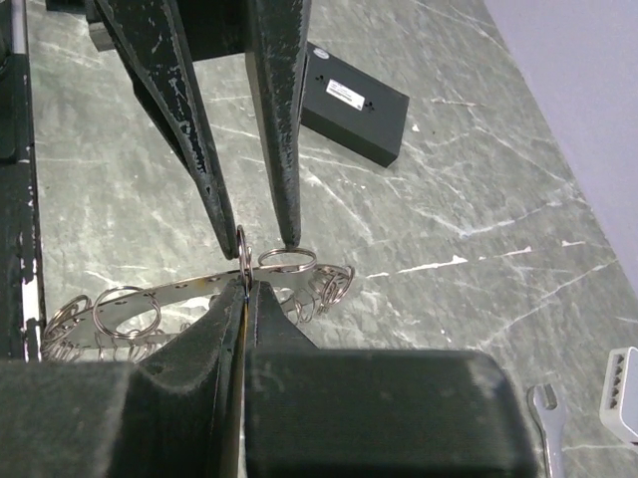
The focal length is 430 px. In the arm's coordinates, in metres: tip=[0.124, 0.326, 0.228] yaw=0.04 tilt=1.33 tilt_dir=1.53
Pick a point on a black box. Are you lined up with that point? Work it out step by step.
Black box: at (352, 107)
Where the gripper would land, going straight down: (169, 375)
Gap right in the image ≈ 0.171 m
Gap up in the image ≈ 0.296 m
Image right, in the arm's axes = (cos(yaw), sin(yaw)) = (cos(0.04), sin(0.04)) = (0.999, 0.040)
Image up, in the arm's axes = (-sin(yaw), cos(yaw)) = (-0.040, 0.999)
Move = gap right × image right + gap up × image up = 0.171 × (0.999, 0.040) + 0.296 × (-0.040, 0.999) = (0.159, 0.303) m
Target = tip + move = (0.124, 0.326) + (0.159, 0.303) = (0.283, 0.629) m
Distance to move = √(0.159² + 0.303²) = 0.342 m
Lined up (within 0.02 m)? 0.342 ≥ 0.02, so no
